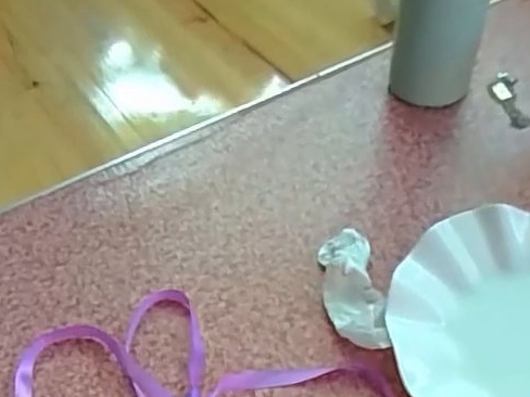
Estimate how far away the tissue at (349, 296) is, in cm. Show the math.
Edges: (342, 229), (377, 350)
Physical size ≈ 8.1 cm
Apparent size = √((377 - 342)² + (350 - 229)²) = 126 px
Focal length ≈ 640 px
Distance from the camera = focal length · physical size / apparent size = 640 · 8.1 / 126 = 41.1 cm
